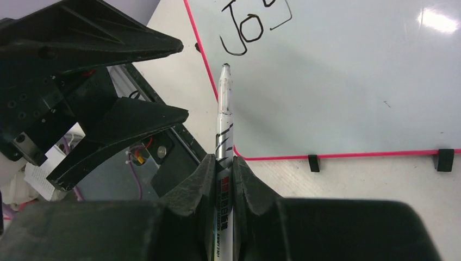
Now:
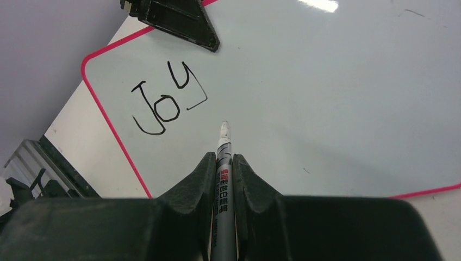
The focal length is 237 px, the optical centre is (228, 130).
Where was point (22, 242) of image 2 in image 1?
on the gripper
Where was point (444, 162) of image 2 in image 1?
out of view
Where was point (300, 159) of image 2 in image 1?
[381, 95]
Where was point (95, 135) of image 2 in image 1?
[171, 60]
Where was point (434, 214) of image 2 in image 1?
out of view
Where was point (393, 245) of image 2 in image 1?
on the gripper
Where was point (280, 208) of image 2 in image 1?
on the gripper
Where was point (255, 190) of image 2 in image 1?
on the gripper
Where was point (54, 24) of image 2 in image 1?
out of view
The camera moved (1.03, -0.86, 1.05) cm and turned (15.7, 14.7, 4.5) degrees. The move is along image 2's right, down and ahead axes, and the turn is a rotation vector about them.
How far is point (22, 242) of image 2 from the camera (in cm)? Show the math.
Same point in image 1: it moves with the camera, so can't triangulate
Depth: about 2.9 cm
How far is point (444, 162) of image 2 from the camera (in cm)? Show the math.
Same point in image 1: out of view, so can't triangulate
Depth: about 27.5 cm
